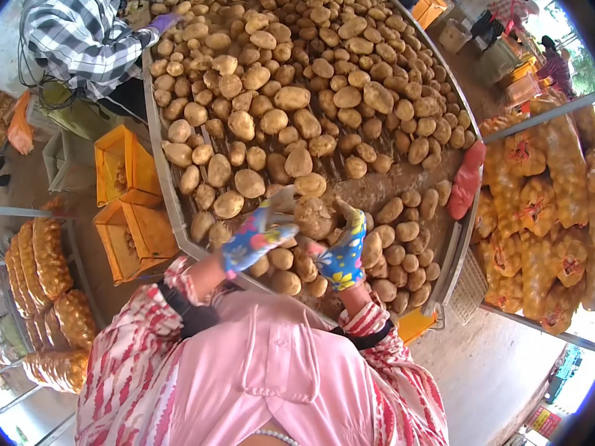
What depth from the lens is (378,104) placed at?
481 millimetres

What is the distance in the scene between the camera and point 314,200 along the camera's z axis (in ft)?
1.070

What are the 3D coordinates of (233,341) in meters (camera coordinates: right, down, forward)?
(-0.074, 0.144, 0.241)

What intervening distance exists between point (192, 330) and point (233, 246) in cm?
15.3

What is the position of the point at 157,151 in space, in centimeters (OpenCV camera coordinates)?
(-33.6, -17.4, 45.9)

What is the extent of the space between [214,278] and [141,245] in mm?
579

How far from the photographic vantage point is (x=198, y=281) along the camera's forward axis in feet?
1.005

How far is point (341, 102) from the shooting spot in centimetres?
49.7

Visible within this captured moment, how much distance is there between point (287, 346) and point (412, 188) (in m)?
0.543

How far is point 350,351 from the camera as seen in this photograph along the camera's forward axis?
0.270m

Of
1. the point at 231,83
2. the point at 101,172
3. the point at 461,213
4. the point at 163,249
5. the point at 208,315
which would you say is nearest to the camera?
the point at 208,315

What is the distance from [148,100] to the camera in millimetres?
453

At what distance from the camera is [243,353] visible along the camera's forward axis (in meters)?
0.228

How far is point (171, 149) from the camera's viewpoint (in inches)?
18.20

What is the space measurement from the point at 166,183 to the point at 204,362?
1.363ft

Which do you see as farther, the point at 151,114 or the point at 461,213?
the point at 461,213

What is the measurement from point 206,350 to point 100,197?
837 millimetres

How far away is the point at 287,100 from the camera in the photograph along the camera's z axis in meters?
0.495

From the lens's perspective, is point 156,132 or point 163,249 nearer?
point 156,132

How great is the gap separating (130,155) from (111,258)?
1.398ft

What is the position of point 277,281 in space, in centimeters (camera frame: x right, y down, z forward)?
(-4.5, 13.3, 50.8)

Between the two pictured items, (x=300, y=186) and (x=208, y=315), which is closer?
(x=208, y=315)

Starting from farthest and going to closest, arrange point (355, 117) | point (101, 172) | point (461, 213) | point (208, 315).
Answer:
point (101, 172), point (461, 213), point (355, 117), point (208, 315)
